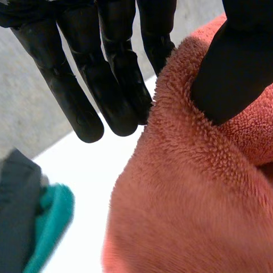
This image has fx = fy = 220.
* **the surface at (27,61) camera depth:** 59 cm
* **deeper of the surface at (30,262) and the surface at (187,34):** The surface at (187,34)
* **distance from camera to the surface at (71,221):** 29 cm
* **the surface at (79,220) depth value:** 28 cm
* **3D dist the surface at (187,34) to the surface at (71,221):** 71 cm
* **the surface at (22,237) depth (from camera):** 26 cm
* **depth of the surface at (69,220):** 28 cm
